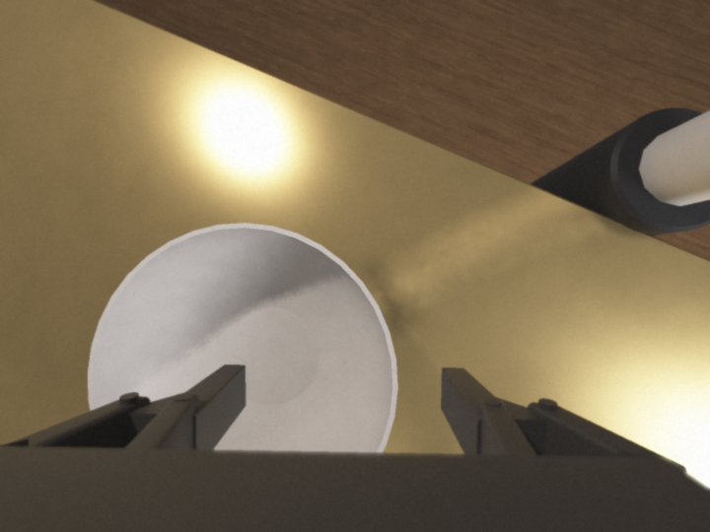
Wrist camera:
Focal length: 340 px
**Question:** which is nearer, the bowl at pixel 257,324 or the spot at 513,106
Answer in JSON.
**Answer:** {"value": "bowl at pixel 257,324"}

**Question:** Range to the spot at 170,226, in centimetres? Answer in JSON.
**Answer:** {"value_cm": 27.9}

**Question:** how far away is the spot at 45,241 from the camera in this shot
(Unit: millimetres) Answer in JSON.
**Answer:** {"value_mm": 284}

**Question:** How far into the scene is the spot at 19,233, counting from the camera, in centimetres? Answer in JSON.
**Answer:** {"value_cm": 28.6}

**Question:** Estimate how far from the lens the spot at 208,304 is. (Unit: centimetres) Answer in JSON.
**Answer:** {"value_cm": 26.1}

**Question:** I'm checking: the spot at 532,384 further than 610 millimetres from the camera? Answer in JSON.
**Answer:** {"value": false}

